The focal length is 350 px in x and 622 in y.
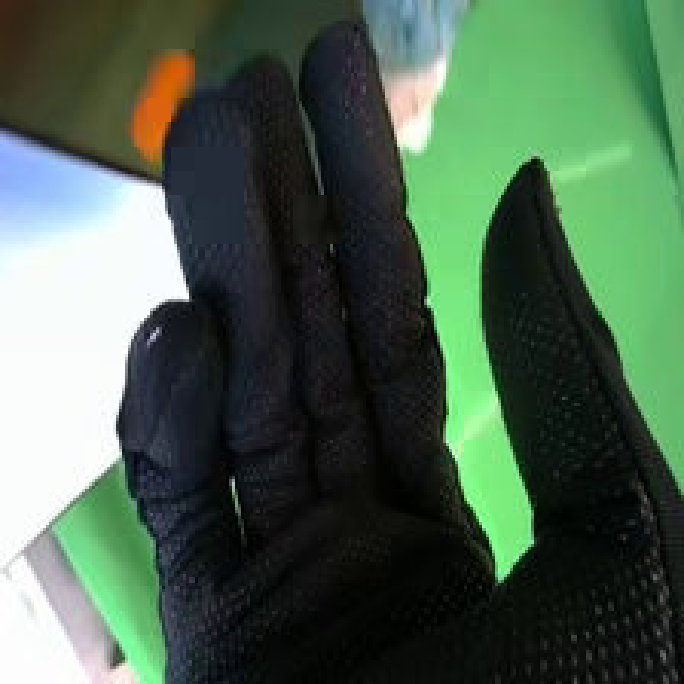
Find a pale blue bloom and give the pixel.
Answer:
(410, 32)

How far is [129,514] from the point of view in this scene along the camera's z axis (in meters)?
0.857
